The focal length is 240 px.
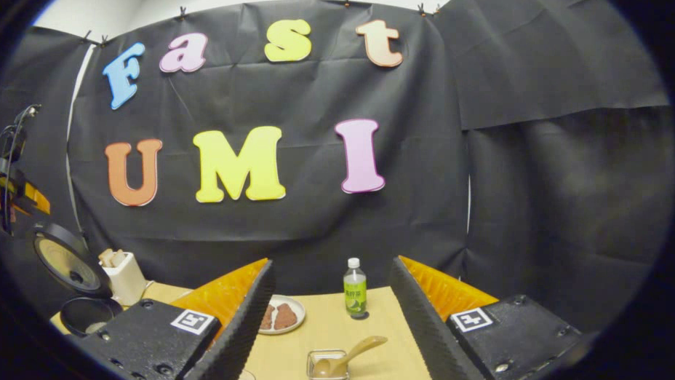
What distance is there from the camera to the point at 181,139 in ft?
2.405

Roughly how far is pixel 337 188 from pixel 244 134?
1.360 feet

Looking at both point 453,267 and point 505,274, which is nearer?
point 505,274

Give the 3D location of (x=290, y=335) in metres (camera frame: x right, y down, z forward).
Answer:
(-0.119, 0.448, 0.497)

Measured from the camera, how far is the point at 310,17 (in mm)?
757

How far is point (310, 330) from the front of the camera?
52.5 cm

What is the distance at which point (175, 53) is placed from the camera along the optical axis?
64.6cm

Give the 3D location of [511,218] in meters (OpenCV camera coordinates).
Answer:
(0.638, 0.135, 0.670)

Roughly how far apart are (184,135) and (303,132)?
1.567 ft

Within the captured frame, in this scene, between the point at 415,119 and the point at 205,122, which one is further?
the point at 415,119

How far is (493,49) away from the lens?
0.587 metres

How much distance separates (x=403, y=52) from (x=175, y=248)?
137.3cm

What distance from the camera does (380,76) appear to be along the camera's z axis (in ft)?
2.773

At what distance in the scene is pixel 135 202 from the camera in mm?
685

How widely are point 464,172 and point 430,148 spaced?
0.631 ft

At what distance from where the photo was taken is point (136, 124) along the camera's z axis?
0.649 metres

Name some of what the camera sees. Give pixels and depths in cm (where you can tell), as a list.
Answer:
- wooden spoon (350,352)
- small wire holder (328,377)
- wooden table (372,377)
- rice cooker (84,312)
- green bottle (355,289): 56.1 cm
